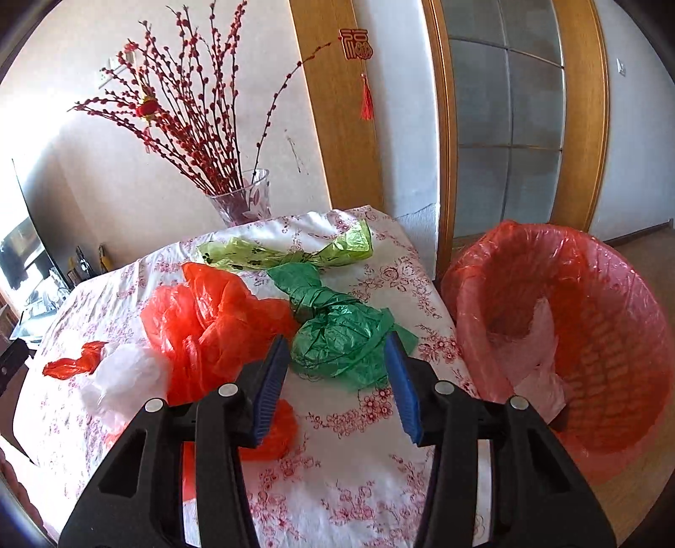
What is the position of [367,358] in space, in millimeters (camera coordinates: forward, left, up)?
(163, -20, -55)

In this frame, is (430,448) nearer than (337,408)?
Yes

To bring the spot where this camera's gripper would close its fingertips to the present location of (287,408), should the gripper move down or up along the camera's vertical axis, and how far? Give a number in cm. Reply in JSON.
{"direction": "down", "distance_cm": 5.1}

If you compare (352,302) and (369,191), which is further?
(369,191)

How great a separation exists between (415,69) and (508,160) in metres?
0.769

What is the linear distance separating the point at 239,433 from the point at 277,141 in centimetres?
72.4

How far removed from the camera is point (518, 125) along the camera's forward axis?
2.809 feet

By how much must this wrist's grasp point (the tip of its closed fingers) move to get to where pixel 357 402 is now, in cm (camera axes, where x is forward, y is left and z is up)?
(2.5, -1.3, -4.7)

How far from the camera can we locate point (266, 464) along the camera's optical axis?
0.411 ft

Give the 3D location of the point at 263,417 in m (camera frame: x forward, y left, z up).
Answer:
(0.069, 0.022, -0.044)

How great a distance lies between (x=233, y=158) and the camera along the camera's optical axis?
421 millimetres

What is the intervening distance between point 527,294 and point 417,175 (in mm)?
571

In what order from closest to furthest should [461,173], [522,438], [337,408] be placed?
[522,438]
[337,408]
[461,173]

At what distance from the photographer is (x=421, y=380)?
8.2cm

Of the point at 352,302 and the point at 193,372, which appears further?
the point at 352,302

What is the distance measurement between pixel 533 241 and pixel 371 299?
20.2 cm

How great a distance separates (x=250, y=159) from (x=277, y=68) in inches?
10.88

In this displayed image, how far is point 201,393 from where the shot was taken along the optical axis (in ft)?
0.414

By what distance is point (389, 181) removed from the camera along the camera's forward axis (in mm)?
745

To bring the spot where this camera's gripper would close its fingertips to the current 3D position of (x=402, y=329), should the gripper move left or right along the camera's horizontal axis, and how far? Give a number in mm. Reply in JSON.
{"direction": "right", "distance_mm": 48}

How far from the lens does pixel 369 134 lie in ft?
2.070

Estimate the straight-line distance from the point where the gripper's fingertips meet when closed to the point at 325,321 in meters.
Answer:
0.052

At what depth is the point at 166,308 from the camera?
0.175 m

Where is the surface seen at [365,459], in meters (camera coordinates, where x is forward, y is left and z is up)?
(0.123, -0.017, -0.109)

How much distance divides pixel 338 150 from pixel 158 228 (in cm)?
67.0

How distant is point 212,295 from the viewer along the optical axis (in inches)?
6.83

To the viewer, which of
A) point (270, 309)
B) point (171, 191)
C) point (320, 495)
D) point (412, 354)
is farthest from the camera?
point (171, 191)
